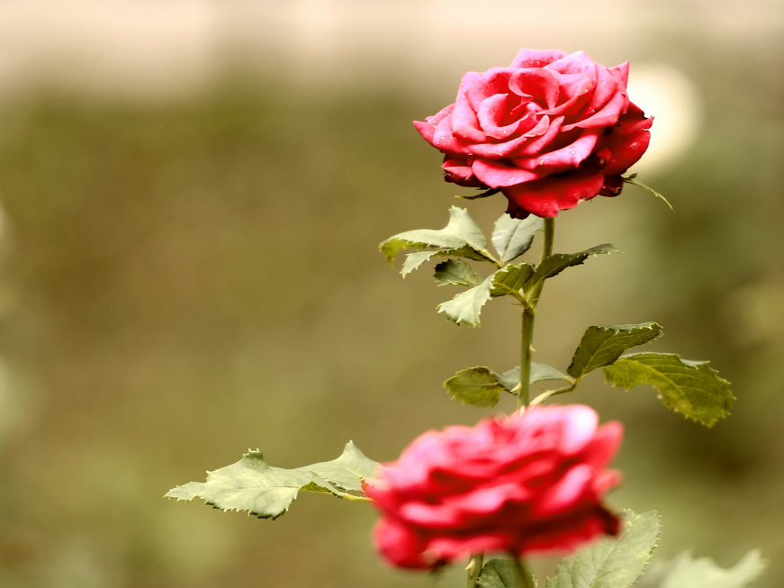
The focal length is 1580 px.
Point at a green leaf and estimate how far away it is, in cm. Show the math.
Pixel: (275, 482)
Edge pixels: (167, 496), (377, 465)
Size in the image = sqrt((377 - 167)^2 + (496 - 465)^2) = 212 px
True size ≈ 7.5 cm
Distance from the camera = focal length * true size / size in the image = 1580 * 7.5 / 212 = 55.9 cm
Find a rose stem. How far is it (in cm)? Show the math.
Pixel: (530, 319)
Edge pixels: (519, 408), (549, 217)
Size in the image = sqrt((549 - 519)^2 + (408 - 217)^2) = 193 px
True size ≈ 7.0 cm
Distance from the camera = focal length * true size / size in the image = 1580 * 7.0 / 193 = 57.3 cm
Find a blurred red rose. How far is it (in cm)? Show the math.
Pixel: (498, 488)
Edge pixels: (379, 520), (617, 450)
Size in the image = sqrt((617 - 379)^2 + (520 - 450)^2) = 248 px
True size ≈ 6.9 cm
Distance from the camera = focal length * true size / size in the image = 1580 * 6.9 / 248 = 44.0 cm
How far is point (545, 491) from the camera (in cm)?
43.6
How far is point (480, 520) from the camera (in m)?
0.43
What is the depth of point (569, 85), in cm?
54.7
